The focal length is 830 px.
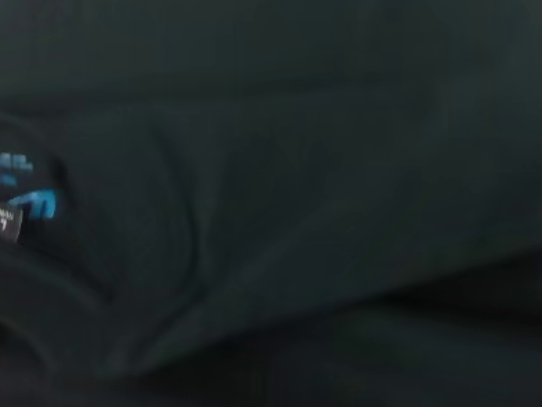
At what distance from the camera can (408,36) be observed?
0.923 feet

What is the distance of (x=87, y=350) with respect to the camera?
11.79 inches

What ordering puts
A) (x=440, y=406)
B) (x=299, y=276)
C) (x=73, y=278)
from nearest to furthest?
(x=440, y=406) → (x=299, y=276) → (x=73, y=278)

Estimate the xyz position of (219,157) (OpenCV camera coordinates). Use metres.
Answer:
(-0.019, -0.017, 0.304)

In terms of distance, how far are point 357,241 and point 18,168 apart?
16.3 cm

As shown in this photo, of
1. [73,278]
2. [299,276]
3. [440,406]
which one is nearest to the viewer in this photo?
[440,406]

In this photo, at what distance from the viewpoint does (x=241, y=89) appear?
311 millimetres

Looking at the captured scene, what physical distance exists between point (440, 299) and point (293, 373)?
0.050 m

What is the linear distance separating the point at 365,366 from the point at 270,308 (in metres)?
0.040

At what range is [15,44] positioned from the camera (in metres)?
0.391

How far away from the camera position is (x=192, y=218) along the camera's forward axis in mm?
299

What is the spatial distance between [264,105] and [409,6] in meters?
0.062

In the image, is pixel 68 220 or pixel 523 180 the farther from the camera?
pixel 68 220

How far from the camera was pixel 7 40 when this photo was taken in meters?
0.395

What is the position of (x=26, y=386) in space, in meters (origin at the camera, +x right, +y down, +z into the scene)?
(-0.085, 0.064, 0.307)

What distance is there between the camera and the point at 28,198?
1.137ft

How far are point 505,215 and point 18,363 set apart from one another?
183 millimetres

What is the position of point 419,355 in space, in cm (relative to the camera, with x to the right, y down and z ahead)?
(4.2, 4.3, 23.6)

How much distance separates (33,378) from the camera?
0.307m

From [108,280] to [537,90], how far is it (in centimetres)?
16.3

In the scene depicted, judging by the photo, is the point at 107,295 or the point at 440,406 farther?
the point at 107,295

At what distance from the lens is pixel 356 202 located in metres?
0.267
